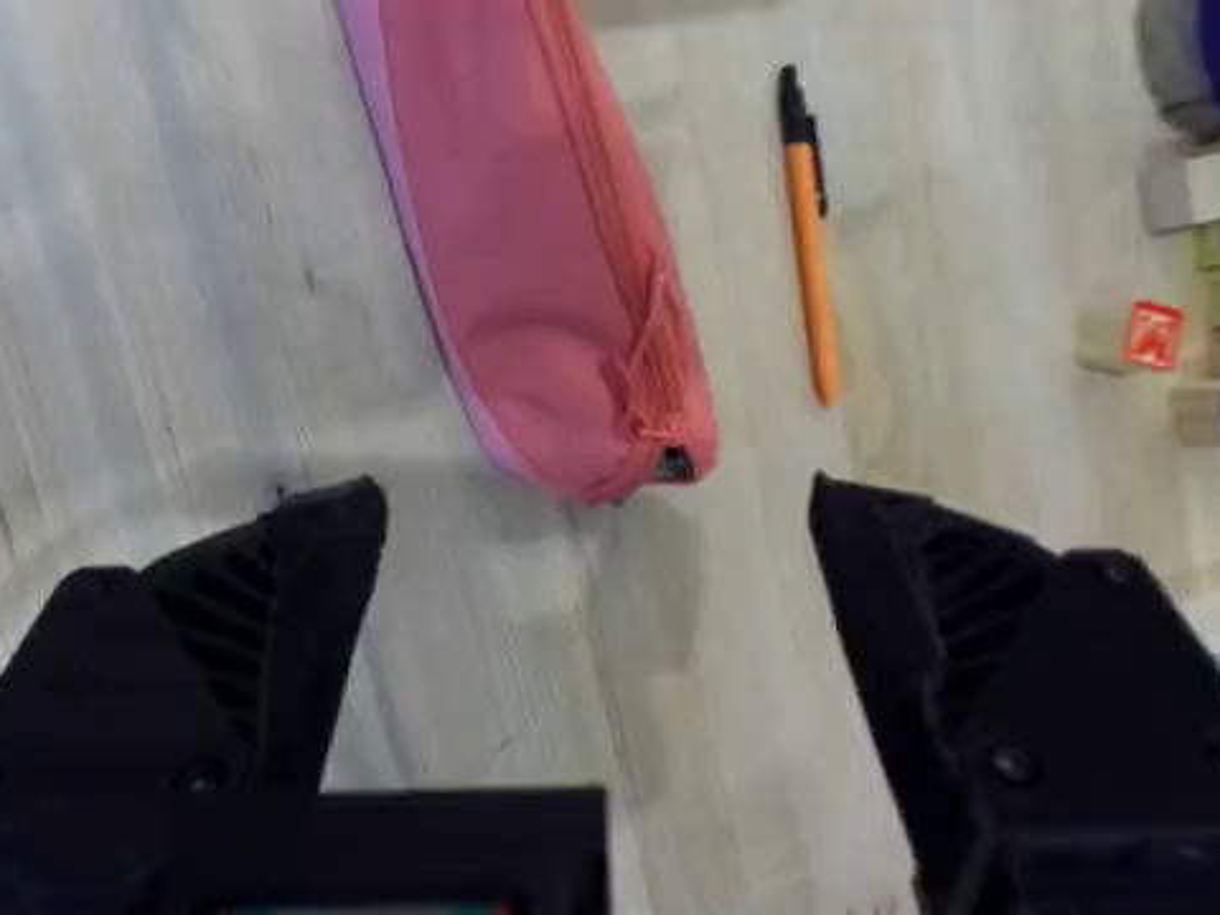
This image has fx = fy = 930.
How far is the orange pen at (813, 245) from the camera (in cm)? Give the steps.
Actual span ≈ 14.4 cm
Opposite edges: (791, 66), (833, 402)
Apparent span = √((833 - 791)² + (402 - 66)²) = 339 px
Depth = focal length × actual span / apparent span = 930 × 14.4 / 339 = 39.5 cm
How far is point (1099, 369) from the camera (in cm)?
45.1
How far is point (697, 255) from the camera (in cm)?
39.6
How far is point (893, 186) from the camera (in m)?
0.419
